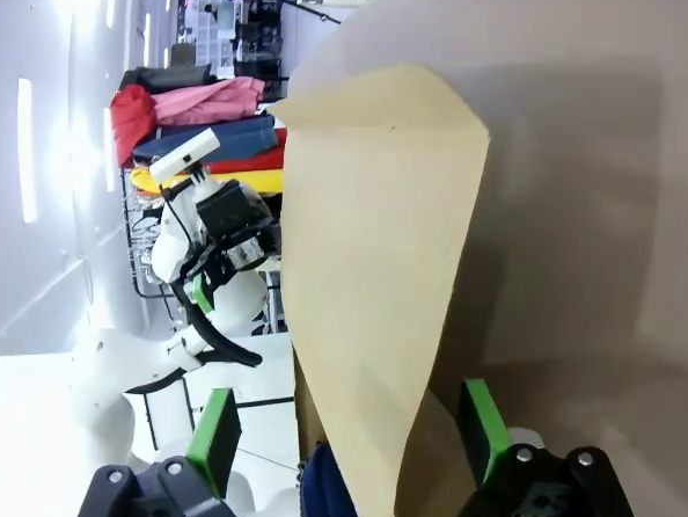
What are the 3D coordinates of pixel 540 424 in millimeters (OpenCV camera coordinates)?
(92, 77, 171)

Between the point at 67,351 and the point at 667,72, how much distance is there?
3.961m

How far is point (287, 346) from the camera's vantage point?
1928mm

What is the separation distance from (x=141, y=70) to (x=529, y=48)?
1870 millimetres

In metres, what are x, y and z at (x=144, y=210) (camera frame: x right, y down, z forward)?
(-0.892, -0.220, 1.727)

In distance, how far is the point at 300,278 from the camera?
0.276m

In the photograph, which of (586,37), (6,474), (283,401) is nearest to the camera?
(586,37)

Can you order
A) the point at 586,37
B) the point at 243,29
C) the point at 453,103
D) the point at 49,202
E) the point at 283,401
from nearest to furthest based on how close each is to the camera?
the point at 453,103
the point at 586,37
the point at 283,401
the point at 49,202
the point at 243,29

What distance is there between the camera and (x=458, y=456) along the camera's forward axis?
213mm

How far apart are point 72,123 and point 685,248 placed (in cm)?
456.8

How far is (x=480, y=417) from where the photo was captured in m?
0.111

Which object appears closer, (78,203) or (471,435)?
(471,435)

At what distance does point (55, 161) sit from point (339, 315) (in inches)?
155.90

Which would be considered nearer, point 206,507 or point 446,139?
point 206,507

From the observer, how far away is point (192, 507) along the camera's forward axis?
8.0 centimetres

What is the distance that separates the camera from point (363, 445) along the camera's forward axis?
16.7 centimetres

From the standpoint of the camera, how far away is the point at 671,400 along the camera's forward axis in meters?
0.102

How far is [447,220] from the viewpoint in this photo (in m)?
0.111

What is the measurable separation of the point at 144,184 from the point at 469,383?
1.760 m

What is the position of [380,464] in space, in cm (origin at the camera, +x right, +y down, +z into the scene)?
(1.4, 7.9, 14.8)

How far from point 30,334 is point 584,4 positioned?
3395 millimetres

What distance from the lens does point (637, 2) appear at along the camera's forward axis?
0.095 m

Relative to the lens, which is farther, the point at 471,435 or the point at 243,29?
the point at 243,29
